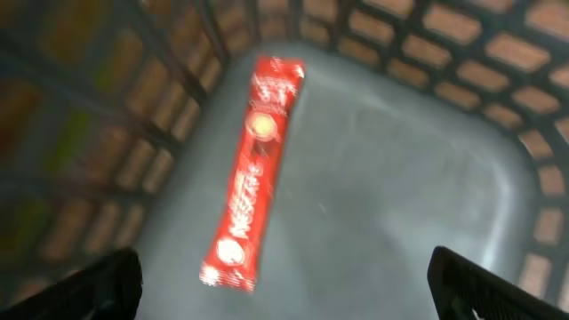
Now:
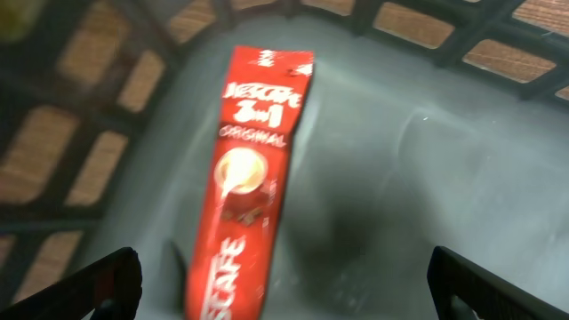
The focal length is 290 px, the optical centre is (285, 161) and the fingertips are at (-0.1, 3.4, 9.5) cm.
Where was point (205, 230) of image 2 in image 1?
[241, 157]
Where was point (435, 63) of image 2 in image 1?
[373, 72]
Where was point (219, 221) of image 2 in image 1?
[248, 154]
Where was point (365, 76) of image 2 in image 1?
[334, 79]
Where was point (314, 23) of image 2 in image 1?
[305, 47]
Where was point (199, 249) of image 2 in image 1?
[236, 169]
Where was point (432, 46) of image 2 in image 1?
[370, 62]
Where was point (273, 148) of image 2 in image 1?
[279, 114]
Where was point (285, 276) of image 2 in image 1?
[284, 190]
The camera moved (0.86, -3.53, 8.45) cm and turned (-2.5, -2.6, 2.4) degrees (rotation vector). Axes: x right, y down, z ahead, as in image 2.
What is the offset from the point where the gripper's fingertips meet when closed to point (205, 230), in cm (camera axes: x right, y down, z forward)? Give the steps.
Same point in image 1: (241, 157)
Lens distortion: small
With the camera's turn undone = (241, 157) rotated by (2.5, 2.6, -2.4) degrees = (254, 146)
Parallax in y = 146 − 230 = -84 px
Pixels from centre = 146 − 161 = -15 px
Depth = (focal length × move down − pixels from centre × move ahead) / parallax = (290 × (-3.53) − (-15) × 8.45) / (-84) = (-1023.7 − (-126.75)) / (-84) = -896.95 / (-84) = 10.7 cm
Right of the camera = (x − centre x) × depth / focal length = (205 − 285) × 10.7 / 290 = -3.0 cm
Down from the camera = (y − centre y) × depth / focal length = (230 − 161) × 10.7 / 290 = 2.5 cm
Offset = (right, down, depth) − fingertips = (-3.0, 2.5, 10.7) − (-0.1, 3.4, 9.5) = (-2.9, -0.9, 1.2) cm
Between the fingers? maybe
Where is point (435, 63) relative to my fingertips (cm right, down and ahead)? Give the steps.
Same point in image 1: (373, 72)
Lens distortion: small
With the camera's turn undone = (373, 72) rotated by (2.5, 2.6, -2.4) degrees = (385, 52)
Parallax in x = 385 − 435 = -50 px
Pixels from centre = 385 − 285 = 100 px
Depth = (focal length × move right − pixels from centre × move ahead) / parallax = (290 × 0.86 − 100 × 8.45) / (-50) = (249.4 − 845) / (-50) = -595.6 / (-50) = 11.9 cm
Right of the camera = (x − centre x) × depth / focal length = (435 − 285) × 11.9 / 290 = 6.2 cm
Down from the camera = (y − centre y) × depth / focal length = (63 − 161) × 11.9 / 290 = -4.0 cm
Offset = (right, down, depth) − fingertips = (6.2, -4.0, 11.9) − (-0.1, 3.4, 9.5) = (6.3, -7.4, 2.4) cm
Between the fingers? no
